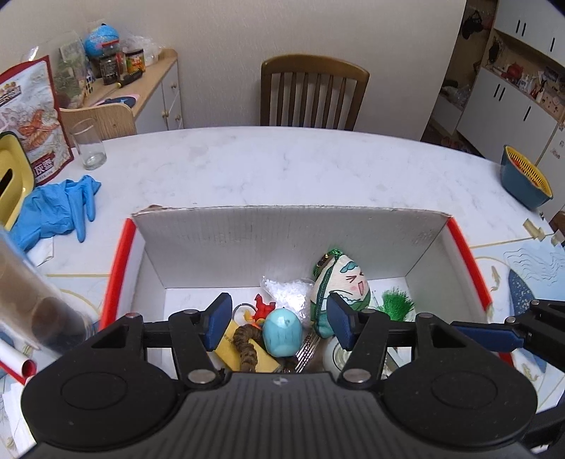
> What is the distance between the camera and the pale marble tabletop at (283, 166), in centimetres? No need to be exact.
approx. 40 centimetres
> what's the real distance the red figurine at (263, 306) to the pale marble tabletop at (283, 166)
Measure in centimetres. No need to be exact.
approx. 25 centimetres
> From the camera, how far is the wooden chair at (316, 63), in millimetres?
approx. 865 millimetres
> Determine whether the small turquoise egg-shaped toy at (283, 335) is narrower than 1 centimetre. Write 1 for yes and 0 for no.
0
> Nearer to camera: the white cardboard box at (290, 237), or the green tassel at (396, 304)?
the white cardboard box
